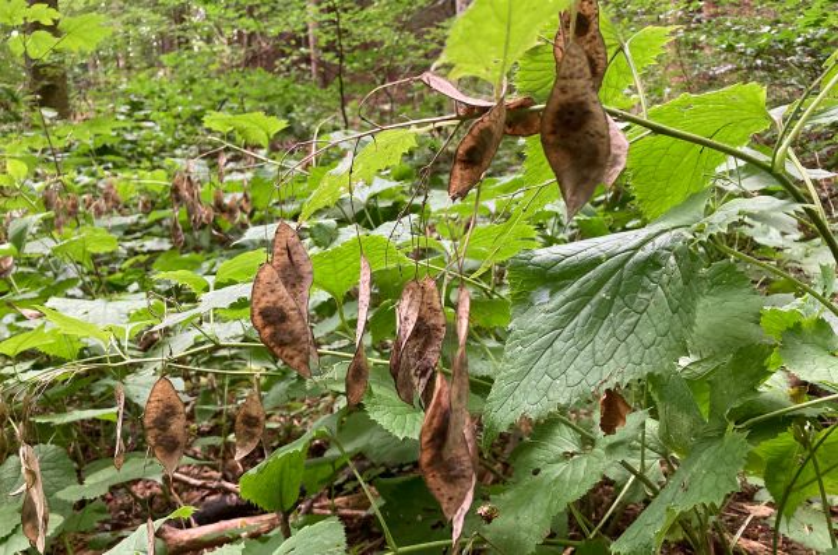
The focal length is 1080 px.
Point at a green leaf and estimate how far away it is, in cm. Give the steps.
Position in the image: (594, 318)
Opposite edges: (488, 399), (686, 248)
Size in the image = √((686 − 488)² + (399 − 248)²) = 249 px
True size ≈ 11.4 cm
Distance from the camera = focal length × true size ÷ size in the image = 1080 × 11.4 ÷ 249 = 49.4 cm
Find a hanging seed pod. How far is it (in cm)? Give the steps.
Position in the image: (576, 132)
Opposite edges: (571, 42), (574, 214)
Size in the image = √((574 − 571)² + (214 − 42)²) = 172 px
True size ≈ 5.8 cm
Distance from the camera = focal length × true size ÷ size in the image = 1080 × 5.8 ÷ 172 = 36.4 cm
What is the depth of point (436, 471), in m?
0.397
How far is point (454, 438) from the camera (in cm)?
39.3
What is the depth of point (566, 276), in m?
0.513
